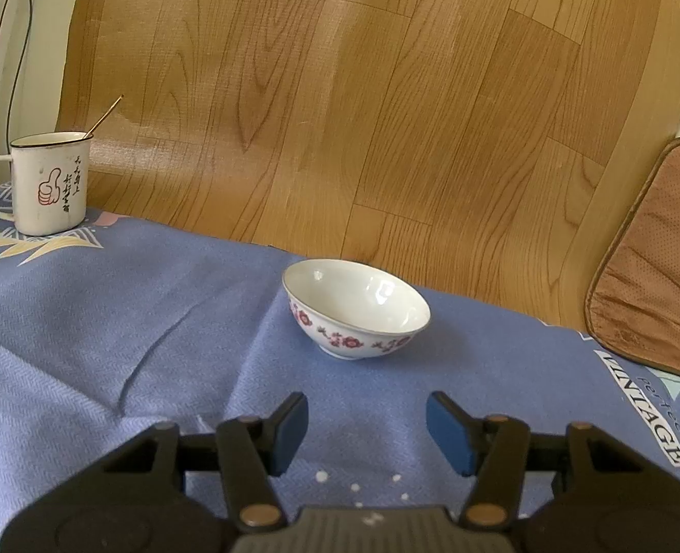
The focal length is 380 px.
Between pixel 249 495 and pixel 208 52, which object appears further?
pixel 208 52

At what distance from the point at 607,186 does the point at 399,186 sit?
0.848 ft

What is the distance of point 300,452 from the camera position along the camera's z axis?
0.159 metres

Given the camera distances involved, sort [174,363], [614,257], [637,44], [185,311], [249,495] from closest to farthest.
[249,495] < [174,363] < [185,311] < [637,44] < [614,257]

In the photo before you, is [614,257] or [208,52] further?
[614,257]

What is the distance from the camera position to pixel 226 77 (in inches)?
13.98

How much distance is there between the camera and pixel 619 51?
0.941 feet

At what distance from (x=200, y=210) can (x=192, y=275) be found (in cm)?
12.7

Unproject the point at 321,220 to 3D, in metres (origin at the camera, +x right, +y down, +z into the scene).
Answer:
(-0.019, -0.058, 0.393)

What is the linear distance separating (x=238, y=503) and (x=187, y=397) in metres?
0.125

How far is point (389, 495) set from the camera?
146 mm

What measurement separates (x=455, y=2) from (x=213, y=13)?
247 millimetres

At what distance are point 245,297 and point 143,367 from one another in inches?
3.96

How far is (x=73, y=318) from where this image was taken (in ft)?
0.621

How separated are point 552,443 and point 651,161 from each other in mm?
460

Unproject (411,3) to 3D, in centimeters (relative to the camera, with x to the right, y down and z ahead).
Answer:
(6.4, -27.8, 30.8)

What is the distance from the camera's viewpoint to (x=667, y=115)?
308 millimetres

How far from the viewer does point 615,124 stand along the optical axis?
0.330 m

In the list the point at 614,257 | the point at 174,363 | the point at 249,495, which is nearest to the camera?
the point at 249,495

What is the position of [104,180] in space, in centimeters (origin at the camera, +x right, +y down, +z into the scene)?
(-27.4, -11.6, 37.2)

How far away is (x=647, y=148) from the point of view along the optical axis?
33.4 centimetres

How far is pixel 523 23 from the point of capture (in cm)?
29.8
